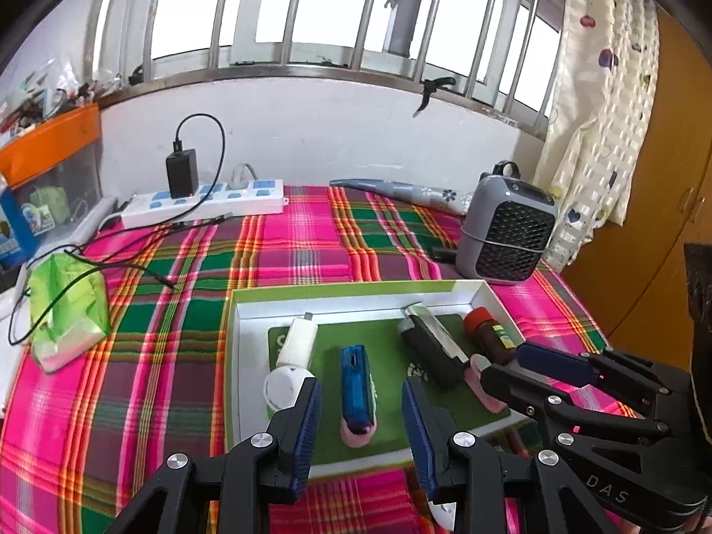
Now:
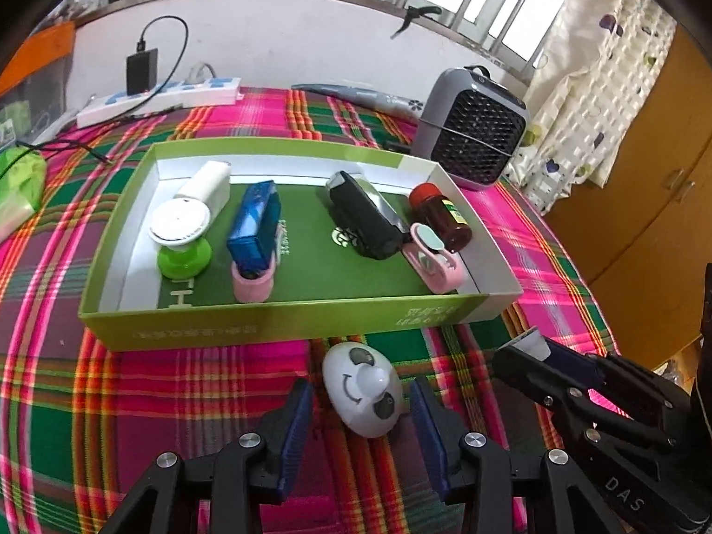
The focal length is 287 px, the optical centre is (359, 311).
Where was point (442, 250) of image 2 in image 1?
hidden
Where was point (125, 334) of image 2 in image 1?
hidden
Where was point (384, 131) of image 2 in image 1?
[426, 231]
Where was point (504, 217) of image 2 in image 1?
[540, 308]
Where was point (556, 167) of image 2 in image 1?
[578, 216]
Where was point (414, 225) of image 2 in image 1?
[472, 357]
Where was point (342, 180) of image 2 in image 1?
[411, 324]
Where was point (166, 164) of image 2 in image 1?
[245, 306]
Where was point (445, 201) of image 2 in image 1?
[495, 326]
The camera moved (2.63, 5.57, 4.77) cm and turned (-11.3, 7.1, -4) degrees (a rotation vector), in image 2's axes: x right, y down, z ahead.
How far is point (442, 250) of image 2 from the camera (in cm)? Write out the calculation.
Match in image 1: hidden, so can't triangulate
Estimated depth ≈ 18.0 cm
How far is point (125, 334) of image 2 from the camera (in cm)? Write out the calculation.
Match in image 1: hidden, so can't triangulate
Estimated depth ≈ 9.2 cm
